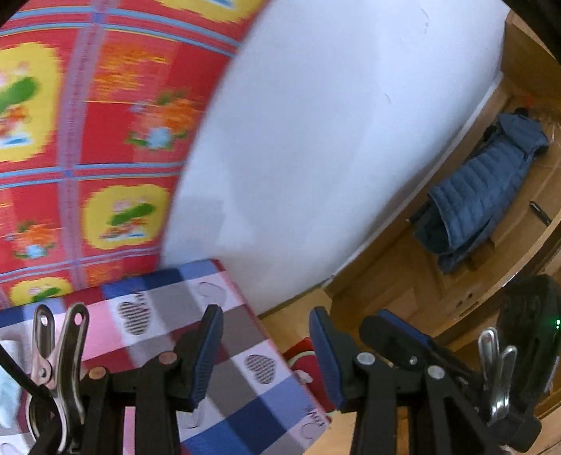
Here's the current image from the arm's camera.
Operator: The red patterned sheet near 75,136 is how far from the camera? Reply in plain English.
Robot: That's 147 mm.
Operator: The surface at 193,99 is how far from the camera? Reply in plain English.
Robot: That's 207 mm.
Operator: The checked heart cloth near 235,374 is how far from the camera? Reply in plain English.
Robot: That's 325 mm.
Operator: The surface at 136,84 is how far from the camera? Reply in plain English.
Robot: That's 157 mm.
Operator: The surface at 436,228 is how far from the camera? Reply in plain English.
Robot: That's 834 mm.
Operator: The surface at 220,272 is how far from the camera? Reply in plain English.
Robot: That's 461 mm.
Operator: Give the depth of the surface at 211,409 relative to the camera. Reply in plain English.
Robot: The camera is 264 mm from the surface at 211,409.
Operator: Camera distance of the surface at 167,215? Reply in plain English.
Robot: Maybe 309 mm.
